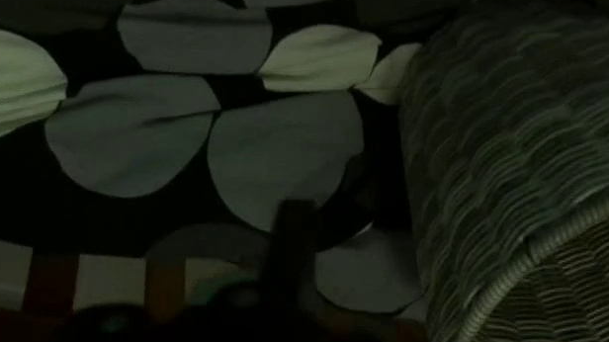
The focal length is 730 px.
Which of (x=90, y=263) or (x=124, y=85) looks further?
(x=90, y=263)

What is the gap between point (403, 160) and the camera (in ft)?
1.70

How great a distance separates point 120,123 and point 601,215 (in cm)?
33.5

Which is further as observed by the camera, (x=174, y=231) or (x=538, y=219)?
(x=174, y=231)

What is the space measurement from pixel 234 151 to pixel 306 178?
5.8cm

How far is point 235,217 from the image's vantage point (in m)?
0.53

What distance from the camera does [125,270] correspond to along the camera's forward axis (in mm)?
649

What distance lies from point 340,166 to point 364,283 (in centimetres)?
10.6

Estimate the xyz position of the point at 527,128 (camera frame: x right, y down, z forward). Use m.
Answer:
(0.116, -0.022, 0.367)

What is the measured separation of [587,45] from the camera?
16.12 inches

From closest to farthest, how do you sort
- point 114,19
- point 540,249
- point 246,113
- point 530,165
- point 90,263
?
point 540,249
point 530,165
point 114,19
point 246,113
point 90,263

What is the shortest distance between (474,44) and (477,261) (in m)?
0.19

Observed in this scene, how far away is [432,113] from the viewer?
1.534ft

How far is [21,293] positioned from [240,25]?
11.54 inches

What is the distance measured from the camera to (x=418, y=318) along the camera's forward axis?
0.63m

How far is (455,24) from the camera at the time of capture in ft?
1.70

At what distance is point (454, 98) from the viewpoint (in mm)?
448

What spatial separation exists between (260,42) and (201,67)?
4.5 centimetres

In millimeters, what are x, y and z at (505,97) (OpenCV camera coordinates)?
(114, -42, 402)

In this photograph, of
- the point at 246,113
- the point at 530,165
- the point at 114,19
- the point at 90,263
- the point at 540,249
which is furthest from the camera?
the point at 90,263

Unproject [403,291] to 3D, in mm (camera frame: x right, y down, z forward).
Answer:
(84, 101, 608)

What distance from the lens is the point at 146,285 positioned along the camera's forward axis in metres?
0.65

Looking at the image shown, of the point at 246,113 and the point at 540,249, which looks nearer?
the point at 540,249
